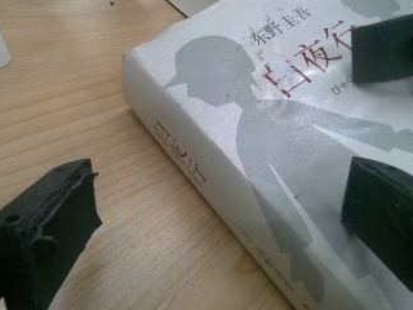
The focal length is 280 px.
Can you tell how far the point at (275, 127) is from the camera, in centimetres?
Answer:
12.0 centimetres or so.
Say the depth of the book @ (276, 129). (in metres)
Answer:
0.120 metres or so.
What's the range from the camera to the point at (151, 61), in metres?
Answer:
It's roughly 0.130 metres from the lens.
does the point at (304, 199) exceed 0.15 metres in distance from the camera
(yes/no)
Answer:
no
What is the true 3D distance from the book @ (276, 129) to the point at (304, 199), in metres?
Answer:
roughly 0.032 metres
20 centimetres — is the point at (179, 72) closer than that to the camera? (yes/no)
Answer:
yes
